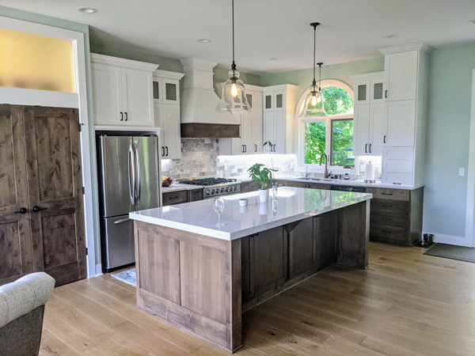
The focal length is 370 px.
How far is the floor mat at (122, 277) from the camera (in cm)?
435.9
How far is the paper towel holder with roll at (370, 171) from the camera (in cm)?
590.6
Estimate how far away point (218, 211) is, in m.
3.010
